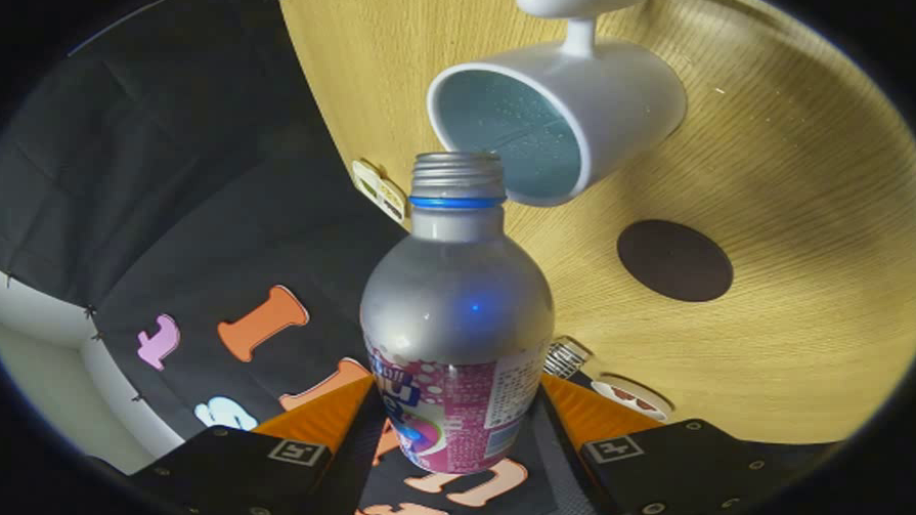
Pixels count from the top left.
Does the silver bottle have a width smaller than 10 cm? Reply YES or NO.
YES
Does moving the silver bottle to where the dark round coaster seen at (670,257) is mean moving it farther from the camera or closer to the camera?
farther
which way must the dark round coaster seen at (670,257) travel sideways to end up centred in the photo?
left
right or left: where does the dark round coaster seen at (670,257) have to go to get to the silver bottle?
left
